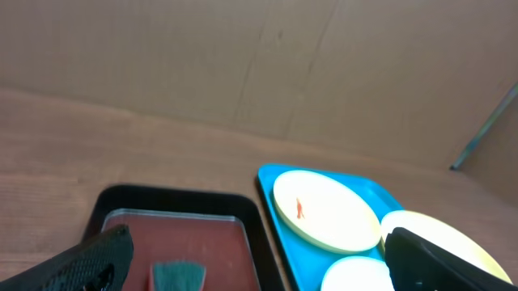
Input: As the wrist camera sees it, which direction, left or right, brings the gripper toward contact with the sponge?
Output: Left.
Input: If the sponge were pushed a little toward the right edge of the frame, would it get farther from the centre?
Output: No.
